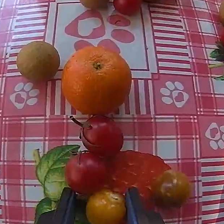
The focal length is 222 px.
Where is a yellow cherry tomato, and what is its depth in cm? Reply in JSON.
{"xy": [106, 208], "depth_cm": 11.0}
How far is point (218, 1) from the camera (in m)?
0.155
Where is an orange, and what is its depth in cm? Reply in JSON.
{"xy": [96, 79], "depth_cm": 10.7}
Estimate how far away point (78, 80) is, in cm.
10.9
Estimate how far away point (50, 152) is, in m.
0.132
